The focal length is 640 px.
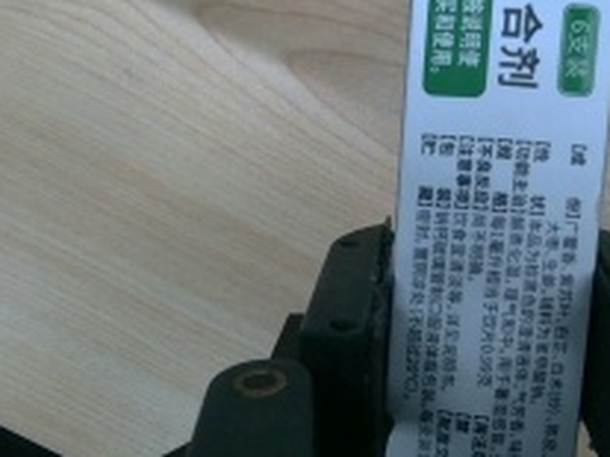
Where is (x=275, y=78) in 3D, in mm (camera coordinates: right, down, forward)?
(-7, -41, 181)

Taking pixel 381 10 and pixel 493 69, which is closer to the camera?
pixel 493 69

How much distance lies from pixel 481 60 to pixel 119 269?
138mm

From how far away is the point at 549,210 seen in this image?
0.084 metres

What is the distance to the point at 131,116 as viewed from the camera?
0.627 ft

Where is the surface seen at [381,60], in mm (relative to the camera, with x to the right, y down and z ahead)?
(21, -46, 175)

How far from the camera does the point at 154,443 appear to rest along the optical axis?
0.197 metres

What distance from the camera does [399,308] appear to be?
0.090 meters

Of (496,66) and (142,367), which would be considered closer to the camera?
(496,66)

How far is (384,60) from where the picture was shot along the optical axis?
0.174 metres

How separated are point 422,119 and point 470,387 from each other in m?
0.039

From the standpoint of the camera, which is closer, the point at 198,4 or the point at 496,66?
the point at 496,66

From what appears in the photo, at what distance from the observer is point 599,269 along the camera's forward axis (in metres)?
0.085

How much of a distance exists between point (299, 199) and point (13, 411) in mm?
106

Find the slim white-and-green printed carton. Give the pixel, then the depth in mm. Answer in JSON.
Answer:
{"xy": [505, 104], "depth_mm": 85}

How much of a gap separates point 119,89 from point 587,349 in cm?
15.0

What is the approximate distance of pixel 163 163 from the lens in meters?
0.190

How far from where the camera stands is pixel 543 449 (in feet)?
0.285
